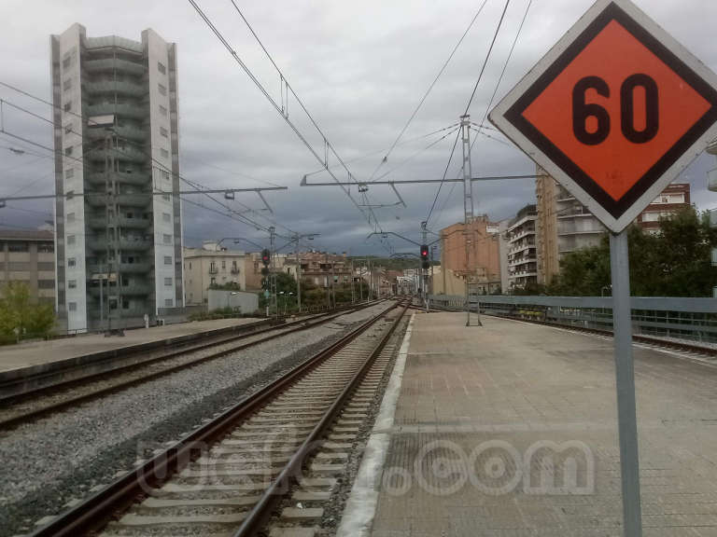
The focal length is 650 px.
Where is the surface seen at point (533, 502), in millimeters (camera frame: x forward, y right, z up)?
(4840, 1309, -1748)

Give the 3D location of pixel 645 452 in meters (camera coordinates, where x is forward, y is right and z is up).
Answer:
(6.14, 2.72, -1.75)

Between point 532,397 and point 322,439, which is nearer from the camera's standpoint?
point 322,439

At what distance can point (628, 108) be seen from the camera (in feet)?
7.65

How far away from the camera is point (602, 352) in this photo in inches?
611

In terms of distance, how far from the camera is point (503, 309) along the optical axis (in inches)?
1729

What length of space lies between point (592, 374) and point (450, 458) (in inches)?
258

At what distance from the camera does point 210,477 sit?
621cm

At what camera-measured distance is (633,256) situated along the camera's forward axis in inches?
1437

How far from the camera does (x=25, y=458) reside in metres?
7.50

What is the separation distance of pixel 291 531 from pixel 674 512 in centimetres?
269

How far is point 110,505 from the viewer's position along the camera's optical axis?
514 cm

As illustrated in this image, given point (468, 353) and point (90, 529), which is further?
point (468, 353)

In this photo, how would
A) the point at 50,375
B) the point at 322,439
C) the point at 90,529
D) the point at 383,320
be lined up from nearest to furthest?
the point at 90,529 → the point at 322,439 → the point at 50,375 → the point at 383,320

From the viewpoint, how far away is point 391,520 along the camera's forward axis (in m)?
4.57

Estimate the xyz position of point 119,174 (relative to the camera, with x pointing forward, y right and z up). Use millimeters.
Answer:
(56750, -20909, 8224)

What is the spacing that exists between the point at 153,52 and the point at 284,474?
60.0 meters

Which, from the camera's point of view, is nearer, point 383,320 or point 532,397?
point 532,397

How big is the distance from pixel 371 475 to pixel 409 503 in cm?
90

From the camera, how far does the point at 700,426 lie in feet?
23.5

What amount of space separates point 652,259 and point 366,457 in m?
33.2

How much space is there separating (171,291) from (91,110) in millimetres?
17562

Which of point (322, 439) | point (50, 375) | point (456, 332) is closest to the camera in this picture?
point (322, 439)
